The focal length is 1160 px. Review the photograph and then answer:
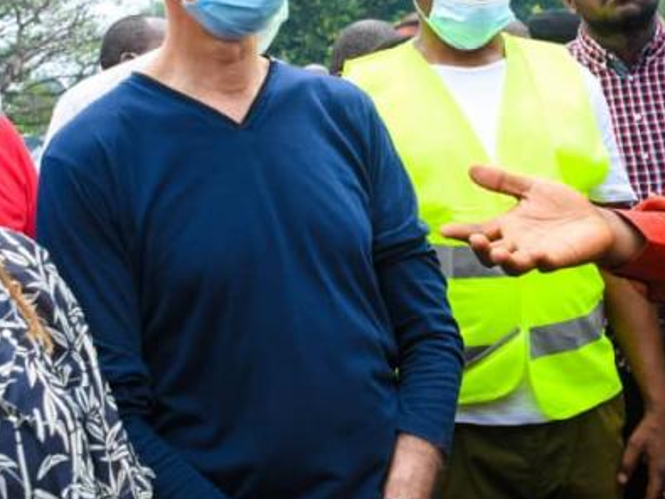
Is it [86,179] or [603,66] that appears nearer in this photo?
[86,179]

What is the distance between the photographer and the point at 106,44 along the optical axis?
5.65 m

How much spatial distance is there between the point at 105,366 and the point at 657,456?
1.75 meters

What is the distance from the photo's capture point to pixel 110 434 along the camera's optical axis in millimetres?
2059

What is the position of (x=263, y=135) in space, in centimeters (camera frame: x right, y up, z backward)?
(-14, 23, -236)

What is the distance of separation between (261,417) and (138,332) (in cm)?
28

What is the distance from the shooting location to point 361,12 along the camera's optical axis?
1880 inches

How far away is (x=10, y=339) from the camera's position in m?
1.94

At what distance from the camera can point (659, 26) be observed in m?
4.17

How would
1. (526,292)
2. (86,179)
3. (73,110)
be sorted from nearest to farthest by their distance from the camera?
(86,179), (526,292), (73,110)

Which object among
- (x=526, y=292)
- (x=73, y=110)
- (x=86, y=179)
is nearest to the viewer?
(x=86, y=179)

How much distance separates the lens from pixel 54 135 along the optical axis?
2491 millimetres

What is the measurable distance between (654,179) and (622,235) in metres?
1.68

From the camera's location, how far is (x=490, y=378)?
9.81 feet

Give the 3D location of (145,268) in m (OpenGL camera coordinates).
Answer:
(-0.35, -0.03, -2.27)

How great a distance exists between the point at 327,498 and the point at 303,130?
28.9 inches

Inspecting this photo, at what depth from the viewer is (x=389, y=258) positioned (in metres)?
2.53

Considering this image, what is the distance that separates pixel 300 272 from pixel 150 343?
0.31m

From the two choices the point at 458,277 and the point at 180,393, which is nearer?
the point at 180,393

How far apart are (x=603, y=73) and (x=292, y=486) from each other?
2302mm

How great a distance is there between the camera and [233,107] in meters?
2.40

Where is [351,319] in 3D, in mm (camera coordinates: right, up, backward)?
(38, -139, -2356)

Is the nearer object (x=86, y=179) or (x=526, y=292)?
(x=86, y=179)
